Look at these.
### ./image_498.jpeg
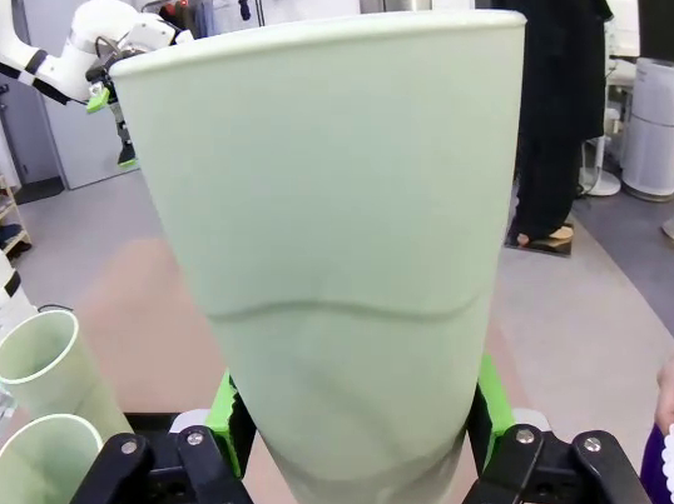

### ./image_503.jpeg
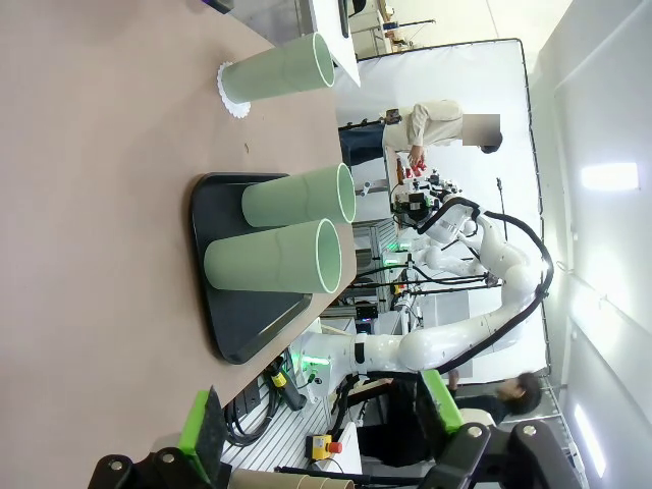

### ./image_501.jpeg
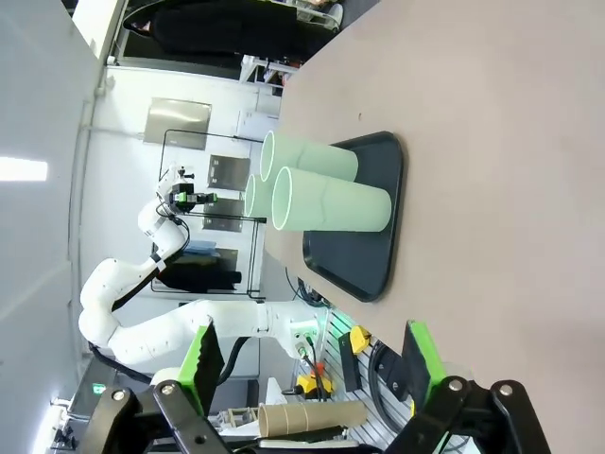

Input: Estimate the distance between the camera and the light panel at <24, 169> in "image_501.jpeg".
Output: approximately 2.083 metres
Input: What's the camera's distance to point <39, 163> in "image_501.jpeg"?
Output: approximately 2.356 metres
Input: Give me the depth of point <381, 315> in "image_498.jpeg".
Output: approximately 0.075 metres
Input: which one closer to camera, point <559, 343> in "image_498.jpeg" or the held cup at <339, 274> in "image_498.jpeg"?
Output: the held cup at <339, 274> in "image_498.jpeg"
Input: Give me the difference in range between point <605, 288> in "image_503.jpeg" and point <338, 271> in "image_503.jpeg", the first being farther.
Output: approximately 2.662 metres
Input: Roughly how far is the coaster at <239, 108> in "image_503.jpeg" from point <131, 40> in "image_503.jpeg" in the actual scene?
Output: approximately 0.264 metres
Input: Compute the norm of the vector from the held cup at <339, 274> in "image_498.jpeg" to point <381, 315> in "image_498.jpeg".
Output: approximately 0.011 metres
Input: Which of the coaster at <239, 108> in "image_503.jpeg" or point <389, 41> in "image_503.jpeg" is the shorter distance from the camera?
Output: the coaster at <239, 108> in "image_503.jpeg"
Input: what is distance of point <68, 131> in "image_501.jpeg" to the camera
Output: approximately 2.902 metres
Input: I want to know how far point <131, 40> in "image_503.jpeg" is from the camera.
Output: approximately 0.327 metres
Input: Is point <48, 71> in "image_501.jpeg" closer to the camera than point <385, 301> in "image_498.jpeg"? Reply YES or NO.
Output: NO
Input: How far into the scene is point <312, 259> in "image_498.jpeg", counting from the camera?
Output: approximately 0.068 metres
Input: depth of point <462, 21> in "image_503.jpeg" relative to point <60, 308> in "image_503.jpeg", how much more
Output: approximately 3.440 metres
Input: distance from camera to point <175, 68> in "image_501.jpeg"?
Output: approximately 3.645 metres
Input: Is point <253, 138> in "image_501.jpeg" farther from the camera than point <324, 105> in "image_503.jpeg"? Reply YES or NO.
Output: YES
